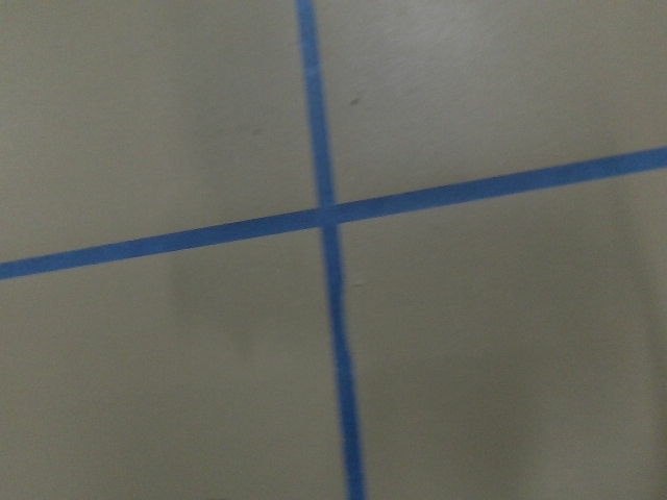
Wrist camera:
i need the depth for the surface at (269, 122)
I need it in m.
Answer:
about 0.26 m
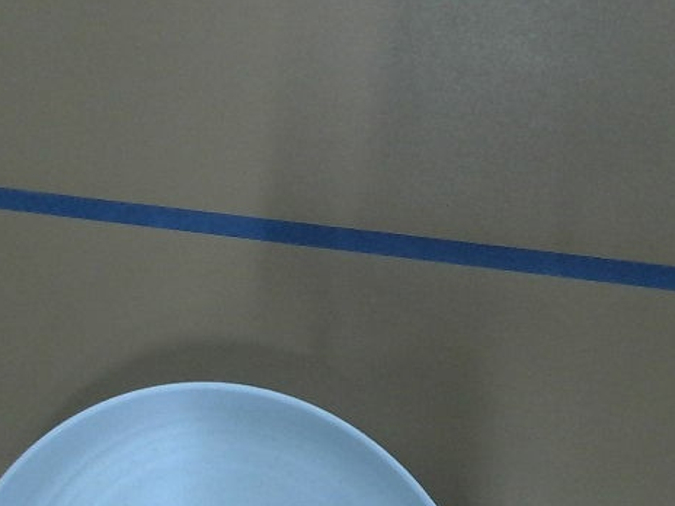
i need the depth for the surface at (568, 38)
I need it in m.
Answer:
about 0.29 m
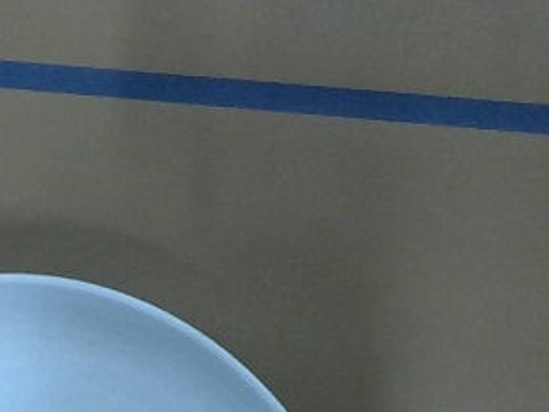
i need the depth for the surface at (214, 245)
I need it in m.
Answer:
about 0.31 m
